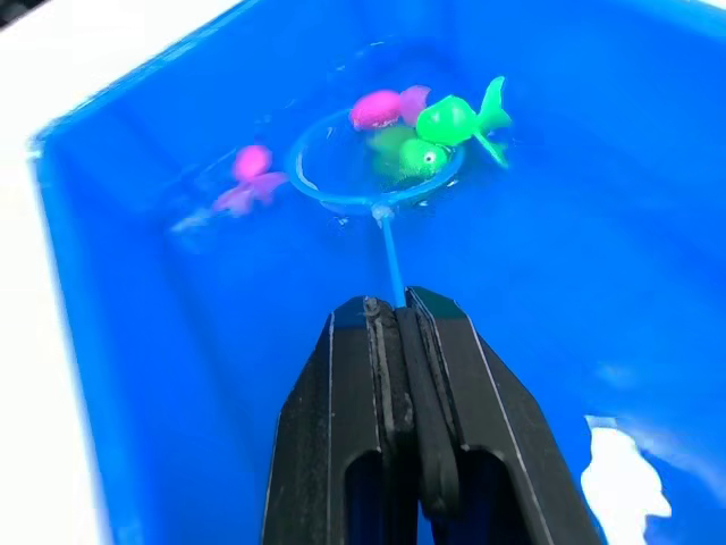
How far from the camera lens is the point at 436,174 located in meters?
0.171

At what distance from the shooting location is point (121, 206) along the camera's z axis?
0.198 m

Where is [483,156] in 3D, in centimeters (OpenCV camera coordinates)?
(5.0, -4.7, 18.3)

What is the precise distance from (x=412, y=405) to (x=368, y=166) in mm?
136

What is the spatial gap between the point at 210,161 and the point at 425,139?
109 millimetres

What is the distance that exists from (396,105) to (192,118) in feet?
0.312

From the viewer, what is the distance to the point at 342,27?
0.211m

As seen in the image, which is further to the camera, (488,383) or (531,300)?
(531,300)

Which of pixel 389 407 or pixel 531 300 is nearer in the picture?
pixel 389 407

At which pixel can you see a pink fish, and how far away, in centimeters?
[379,107], 19.5 centimeters

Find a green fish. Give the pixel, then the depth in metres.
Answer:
(406, 154), 0.175 metres

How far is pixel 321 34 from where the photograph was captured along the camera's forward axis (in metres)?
0.209

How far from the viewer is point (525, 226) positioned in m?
0.163

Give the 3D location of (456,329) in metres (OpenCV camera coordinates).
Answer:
(0.015, 0.010, 0.071)

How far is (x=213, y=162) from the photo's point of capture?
218mm

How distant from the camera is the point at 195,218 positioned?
212 millimetres

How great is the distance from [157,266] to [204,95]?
82 millimetres

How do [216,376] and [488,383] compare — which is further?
[216,376]

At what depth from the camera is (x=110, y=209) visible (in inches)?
7.44
